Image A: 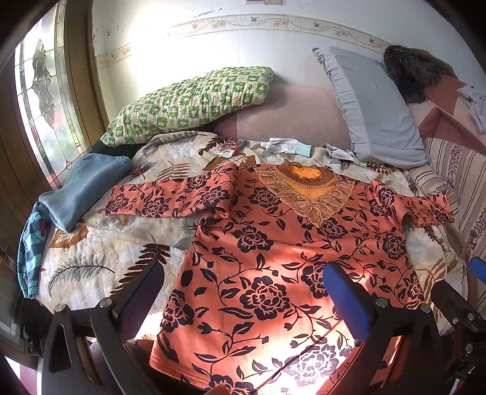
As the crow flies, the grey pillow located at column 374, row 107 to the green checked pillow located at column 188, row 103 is 651 millimetres.
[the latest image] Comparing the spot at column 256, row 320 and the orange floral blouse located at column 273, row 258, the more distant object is the orange floral blouse located at column 273, row 258.
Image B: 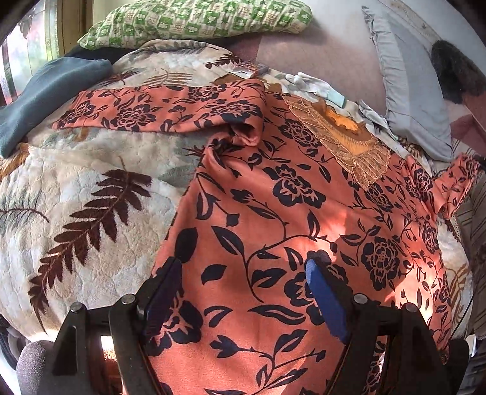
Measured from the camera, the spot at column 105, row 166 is 171 millimetres away.
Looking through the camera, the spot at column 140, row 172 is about 193 millimetres away.
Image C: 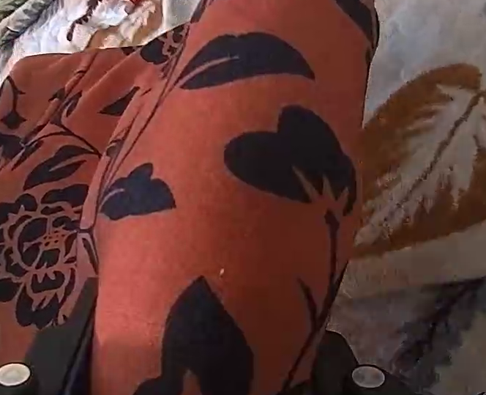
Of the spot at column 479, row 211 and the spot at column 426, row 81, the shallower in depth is the spot at column 479, row 211.
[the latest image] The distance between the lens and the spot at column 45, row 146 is 210 millimetres.
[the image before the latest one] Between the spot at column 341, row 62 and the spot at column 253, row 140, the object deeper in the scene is the spot at column 341, row 62.
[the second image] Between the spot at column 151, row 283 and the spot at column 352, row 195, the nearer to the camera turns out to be the spot at column 151, row 283.
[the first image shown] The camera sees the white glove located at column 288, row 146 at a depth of 593 millimetres.
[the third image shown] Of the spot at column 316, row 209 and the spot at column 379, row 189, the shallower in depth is the spot at column 316, row 209.
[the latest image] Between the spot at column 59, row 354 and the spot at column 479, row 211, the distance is 204 millimetres.
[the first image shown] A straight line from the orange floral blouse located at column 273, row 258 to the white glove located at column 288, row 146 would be 426 millimetres long.
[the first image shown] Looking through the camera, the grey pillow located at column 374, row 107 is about 457 millimetres away.
